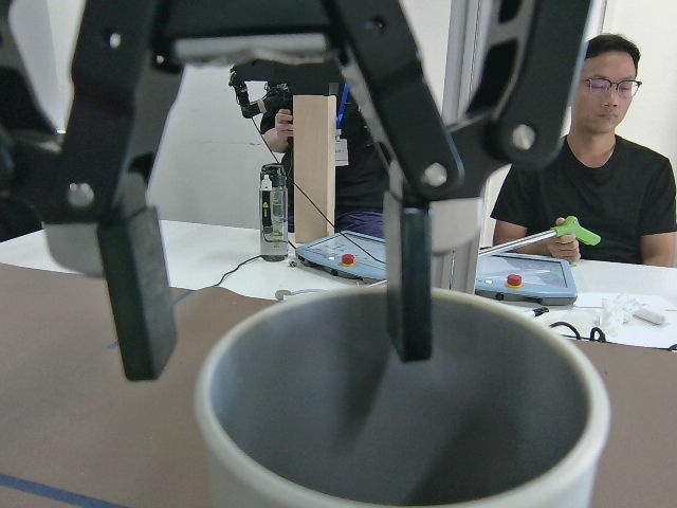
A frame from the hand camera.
Ranking the surface at (638, 268) and the surface at (223, 399) by distance from the camera, which comes out farther?
Answer: the surface at (638, 268)
Report the depth difference of the surface at (587, 186) with respect to the surface at (573, 274). No need to be exact.
Answer: roughly 26cm
Give the range difference of the surface at (334, 134) relative to the surface at (186, 48). No need to be exact.
Answer: roughly 121cm
